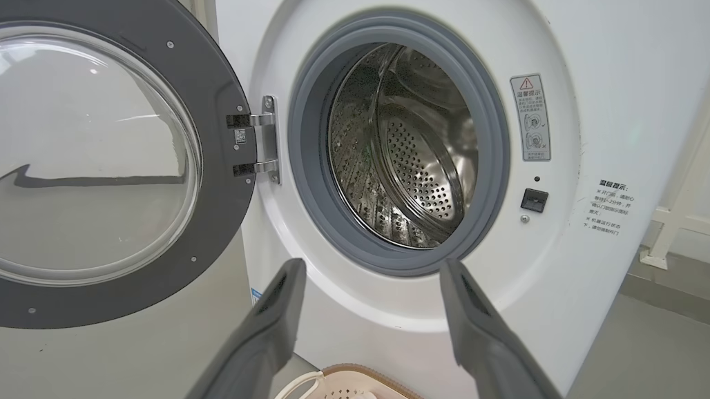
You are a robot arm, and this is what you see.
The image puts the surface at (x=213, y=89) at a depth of 46.5 centimeters.
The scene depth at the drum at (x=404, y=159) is 79.2 centimeters.
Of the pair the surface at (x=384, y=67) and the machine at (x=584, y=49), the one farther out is the surface at (x=384, y=67).
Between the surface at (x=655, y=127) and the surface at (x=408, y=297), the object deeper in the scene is the surface at (x=408, y=297).
